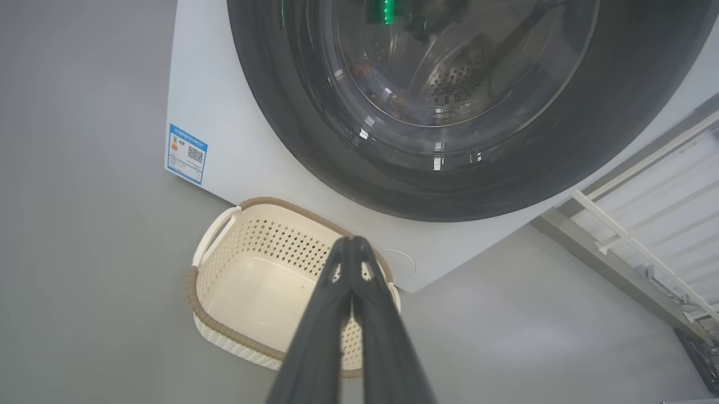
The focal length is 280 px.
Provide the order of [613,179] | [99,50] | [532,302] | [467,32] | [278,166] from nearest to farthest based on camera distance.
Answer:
[467,32]
[278,166]
[99,50]
[532,302]
[613,179]

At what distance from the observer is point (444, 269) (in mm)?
547

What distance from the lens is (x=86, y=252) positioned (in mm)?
373

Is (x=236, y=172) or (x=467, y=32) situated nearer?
(x=467, y=32)

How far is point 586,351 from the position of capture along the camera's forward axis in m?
0.851

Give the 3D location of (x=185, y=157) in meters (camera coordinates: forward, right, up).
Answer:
(0.466, -0.300, 0.066)

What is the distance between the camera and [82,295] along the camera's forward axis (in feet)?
1.124

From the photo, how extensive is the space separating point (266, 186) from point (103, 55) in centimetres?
55.2

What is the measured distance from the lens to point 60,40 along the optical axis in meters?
0.567

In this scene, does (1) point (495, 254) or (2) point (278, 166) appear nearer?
(2) point (278, 166)

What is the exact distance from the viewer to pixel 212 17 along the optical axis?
12.40 inches

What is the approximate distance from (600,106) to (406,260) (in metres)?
0.383

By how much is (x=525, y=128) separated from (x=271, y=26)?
0.313m

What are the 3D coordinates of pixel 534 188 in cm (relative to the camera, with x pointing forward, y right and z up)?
(34.7, 22.4, 1.0)

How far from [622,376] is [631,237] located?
0.723 metres

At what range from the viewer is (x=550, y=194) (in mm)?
348

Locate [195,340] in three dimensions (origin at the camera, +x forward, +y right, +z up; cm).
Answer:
(37.8, -23.0, -20.4)

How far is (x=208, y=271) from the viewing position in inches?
15.29

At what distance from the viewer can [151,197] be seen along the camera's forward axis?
1.545ft

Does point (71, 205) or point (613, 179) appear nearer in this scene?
point (71, 205)

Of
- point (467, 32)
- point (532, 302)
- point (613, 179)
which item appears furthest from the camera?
point (613, 179)

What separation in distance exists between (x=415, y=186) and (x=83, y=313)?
462 mm

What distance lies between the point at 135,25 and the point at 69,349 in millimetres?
811
